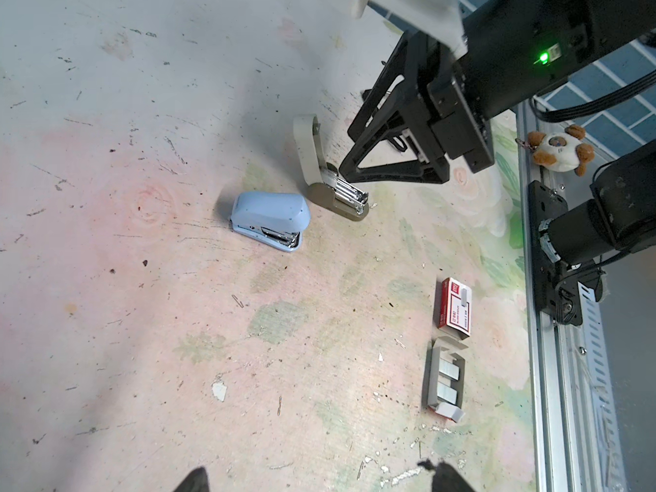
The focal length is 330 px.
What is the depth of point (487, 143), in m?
0.202
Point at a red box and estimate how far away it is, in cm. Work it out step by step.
Location: (456, 307)
Endpoints: (454, 329), (455, 280)
Size in the image = sqrt((455 - 454)**2 + (329 - 280)**2) = 49 px
Physical size ~ 4.8 cm
Depth = focal length * physical size / size in the image = 330 * 4.8 / 49 = 32.3 cm
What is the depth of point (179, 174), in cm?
27.1
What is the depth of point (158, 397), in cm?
21.4
